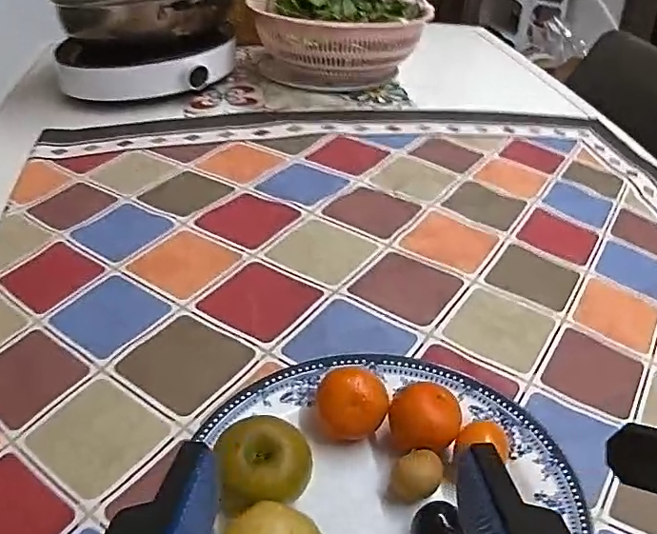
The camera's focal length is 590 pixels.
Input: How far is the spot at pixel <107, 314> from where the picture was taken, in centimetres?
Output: 39.3 cm.
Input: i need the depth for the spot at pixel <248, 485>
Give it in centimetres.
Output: 25.2 cm.
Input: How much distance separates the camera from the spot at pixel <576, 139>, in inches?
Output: 27.4 in.
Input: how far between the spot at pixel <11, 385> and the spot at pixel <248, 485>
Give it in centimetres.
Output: 19.0 cm.
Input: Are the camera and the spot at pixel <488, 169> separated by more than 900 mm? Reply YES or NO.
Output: NO.
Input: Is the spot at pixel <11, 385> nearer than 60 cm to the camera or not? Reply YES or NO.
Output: YES.
